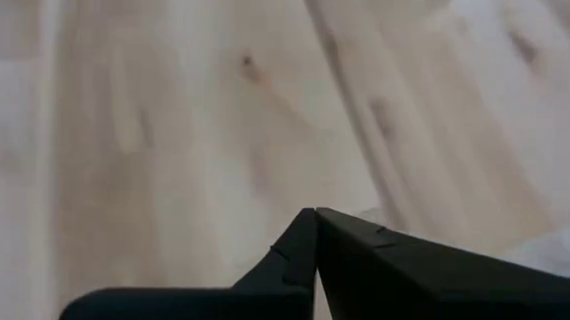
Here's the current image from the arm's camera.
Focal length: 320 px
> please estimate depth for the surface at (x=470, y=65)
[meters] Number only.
0.217
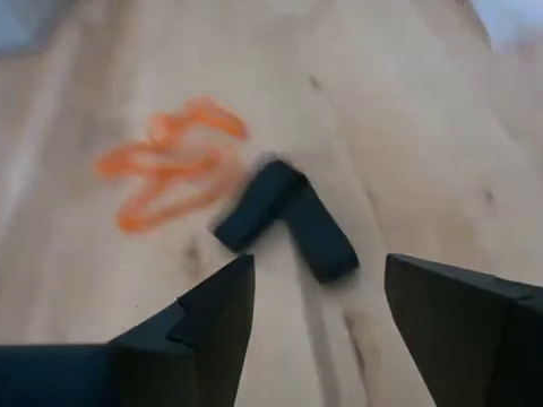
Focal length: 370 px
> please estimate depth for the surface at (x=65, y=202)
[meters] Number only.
0.228
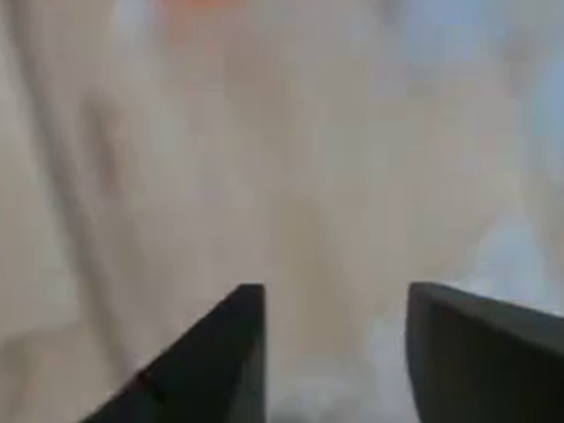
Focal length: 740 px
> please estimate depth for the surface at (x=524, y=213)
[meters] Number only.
0.298
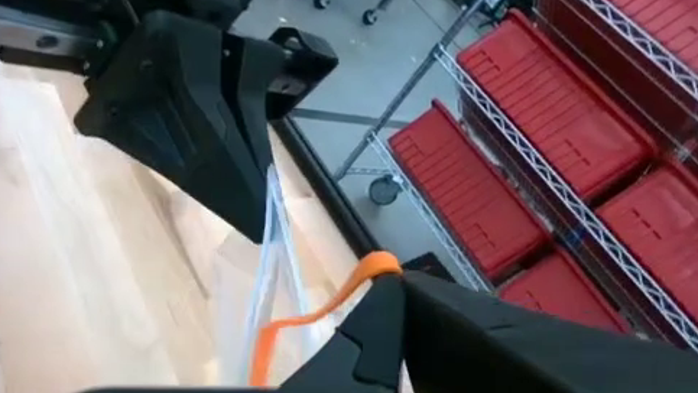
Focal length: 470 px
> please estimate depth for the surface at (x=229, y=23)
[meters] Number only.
0.199
